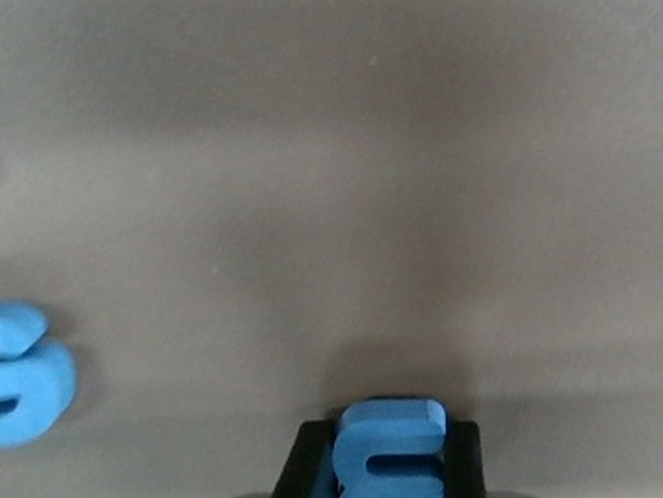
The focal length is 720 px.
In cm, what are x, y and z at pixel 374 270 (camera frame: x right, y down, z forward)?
(0.9, 0.4, 14.7)

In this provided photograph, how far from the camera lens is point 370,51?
0.429ft

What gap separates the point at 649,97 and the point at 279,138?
0.230 ft

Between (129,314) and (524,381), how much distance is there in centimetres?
8.5

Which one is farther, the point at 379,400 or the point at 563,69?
the point at 379,400

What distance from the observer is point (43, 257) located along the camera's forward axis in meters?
0.158

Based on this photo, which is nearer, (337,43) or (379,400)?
(337,43)

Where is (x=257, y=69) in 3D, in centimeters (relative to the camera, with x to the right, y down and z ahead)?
(-1.4, -3.4, 13.6)

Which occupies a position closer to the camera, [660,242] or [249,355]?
[660,242]

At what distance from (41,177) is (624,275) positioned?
0.118 metres

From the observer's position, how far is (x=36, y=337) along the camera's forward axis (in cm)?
16.1

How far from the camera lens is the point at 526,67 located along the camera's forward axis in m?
0.127

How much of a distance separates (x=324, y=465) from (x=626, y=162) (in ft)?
0.275

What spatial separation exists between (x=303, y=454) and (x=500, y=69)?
0.276ft

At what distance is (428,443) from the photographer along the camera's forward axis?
14.8 cm

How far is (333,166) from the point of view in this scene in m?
0.140

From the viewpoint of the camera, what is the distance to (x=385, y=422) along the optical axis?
147 millimetres

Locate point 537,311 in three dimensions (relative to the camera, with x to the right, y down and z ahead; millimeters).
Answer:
(42, 13, 145)

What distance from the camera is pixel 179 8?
0.439 feet

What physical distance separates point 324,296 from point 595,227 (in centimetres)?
5.7

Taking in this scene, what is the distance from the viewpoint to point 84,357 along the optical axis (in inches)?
6.55
